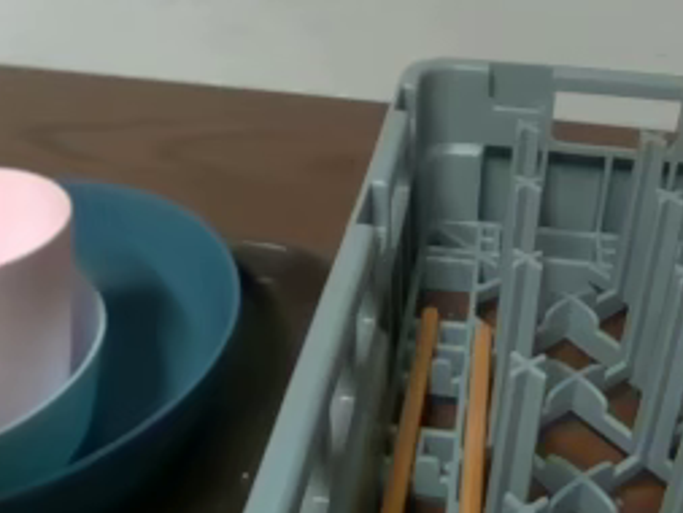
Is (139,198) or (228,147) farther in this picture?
(228,147)

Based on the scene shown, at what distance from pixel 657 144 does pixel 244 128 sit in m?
0.288

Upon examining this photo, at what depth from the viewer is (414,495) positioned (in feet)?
0.996

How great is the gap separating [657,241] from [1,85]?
0.492 m

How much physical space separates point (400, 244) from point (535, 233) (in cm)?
8.8

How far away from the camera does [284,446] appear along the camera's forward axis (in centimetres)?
20.1

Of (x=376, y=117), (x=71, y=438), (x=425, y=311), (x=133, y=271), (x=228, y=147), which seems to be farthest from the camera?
(x=376, y=117)

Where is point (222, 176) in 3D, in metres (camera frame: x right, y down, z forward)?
(-0.069, -0.048, 0.527)

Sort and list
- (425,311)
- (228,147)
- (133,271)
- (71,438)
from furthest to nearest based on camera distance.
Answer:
(228,147)
(133,271)
(425,311)
(71,438)

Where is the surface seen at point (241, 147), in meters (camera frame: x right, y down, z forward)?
(-0.062, -0.069, 0.559)

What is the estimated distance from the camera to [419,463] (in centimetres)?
30.3

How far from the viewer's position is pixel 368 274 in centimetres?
27.6

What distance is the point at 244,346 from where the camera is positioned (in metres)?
0.384

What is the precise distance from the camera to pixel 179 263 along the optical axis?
1.263 feet

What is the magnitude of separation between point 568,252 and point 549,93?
78 mm

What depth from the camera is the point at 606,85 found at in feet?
1.326

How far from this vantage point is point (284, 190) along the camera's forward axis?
511 millimetres

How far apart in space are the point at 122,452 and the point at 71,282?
6.6cm

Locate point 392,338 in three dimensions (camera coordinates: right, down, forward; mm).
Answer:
(21, 32, 338)

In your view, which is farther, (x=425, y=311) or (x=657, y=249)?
(x=425, y=311)

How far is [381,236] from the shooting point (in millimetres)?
299

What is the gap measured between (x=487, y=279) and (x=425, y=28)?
0.789ft

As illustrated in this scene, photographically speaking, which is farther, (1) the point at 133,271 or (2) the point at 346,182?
(2) the point at 346,182
